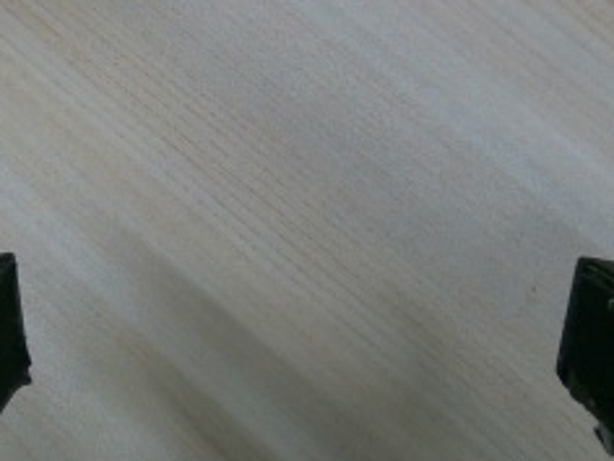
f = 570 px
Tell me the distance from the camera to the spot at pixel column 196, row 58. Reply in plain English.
The camera's distance to the spot at pixel column 196, row 58 comes out to 132 millimetres.
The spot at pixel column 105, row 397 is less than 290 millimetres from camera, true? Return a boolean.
true
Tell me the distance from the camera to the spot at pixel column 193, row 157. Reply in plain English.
The depth of the spot at pixel column 193, row 157 is 129 millimetres.
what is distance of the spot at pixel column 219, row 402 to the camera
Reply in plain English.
Seen from the camera, the spot at pixel column 219, row 402 lies at a depth of 122 millimetres.
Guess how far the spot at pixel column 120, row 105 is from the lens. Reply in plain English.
Seen from the camera, the spot at pixel column 120, row 105 lies at a depth of 130 millimetres.
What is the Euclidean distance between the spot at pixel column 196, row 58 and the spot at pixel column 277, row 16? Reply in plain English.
Measured in 3D, the distance from the spot at pixel column 196, row 58 to the spot at pixel column 277, row 16 is 22 millimetres.
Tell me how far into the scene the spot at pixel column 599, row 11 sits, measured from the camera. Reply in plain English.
Looking through the camera, the spot at pixel column 599, row 11 is about 140 millimetres away.
